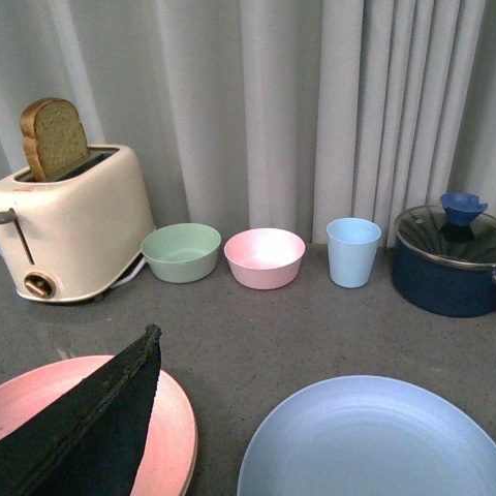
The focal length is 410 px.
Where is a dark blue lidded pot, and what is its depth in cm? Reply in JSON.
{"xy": [458, 258], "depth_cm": 50.1}
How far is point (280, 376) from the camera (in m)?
0.449
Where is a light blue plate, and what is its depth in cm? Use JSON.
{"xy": [377, 440], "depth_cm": 37.6}
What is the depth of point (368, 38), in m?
0.530
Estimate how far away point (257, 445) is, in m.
0.346
